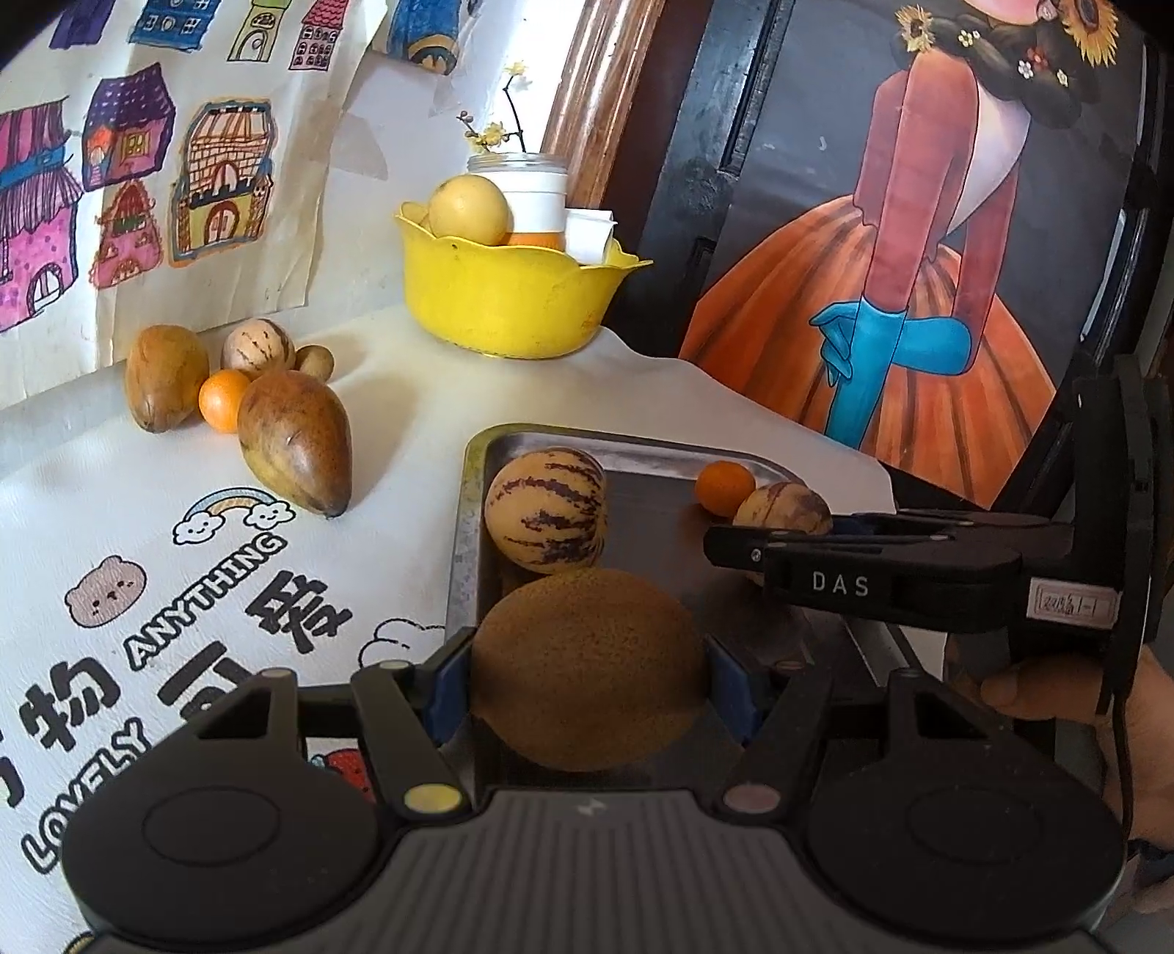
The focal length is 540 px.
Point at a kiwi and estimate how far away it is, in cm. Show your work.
Position in the image: (588, 674)
Opposite edges: (471, 670), (706, 670)
Size in the image = 706 - 471 = 235 px
Physical size ≈ 5.7 cm
Distance = focal length × physical size / size in the image = 540 × 5.7 / 235 = 13.1 cm
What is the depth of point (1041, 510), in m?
0.711
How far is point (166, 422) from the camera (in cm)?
21.8
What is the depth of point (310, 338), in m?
0.365
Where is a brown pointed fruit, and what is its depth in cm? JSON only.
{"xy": [291, 422], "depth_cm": 19.8}
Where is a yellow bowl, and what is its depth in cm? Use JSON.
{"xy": [507, 299], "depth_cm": 35.9}
